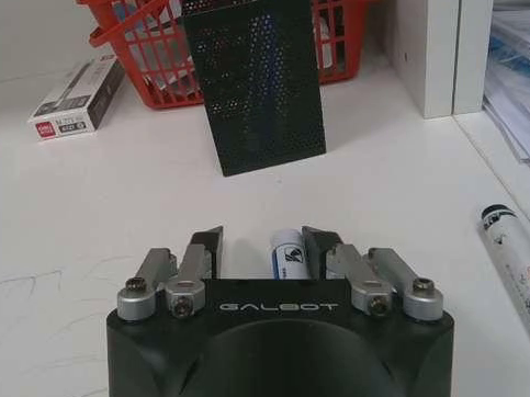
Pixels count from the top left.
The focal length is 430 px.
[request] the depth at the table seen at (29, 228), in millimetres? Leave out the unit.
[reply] 284
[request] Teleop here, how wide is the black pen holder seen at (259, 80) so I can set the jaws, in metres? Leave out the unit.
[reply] 0.070
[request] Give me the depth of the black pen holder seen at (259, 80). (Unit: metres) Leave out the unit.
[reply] 0.257
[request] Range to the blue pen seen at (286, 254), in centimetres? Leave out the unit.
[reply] 20.4
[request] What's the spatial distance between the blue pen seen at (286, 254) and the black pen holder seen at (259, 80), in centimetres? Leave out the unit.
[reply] 10.6
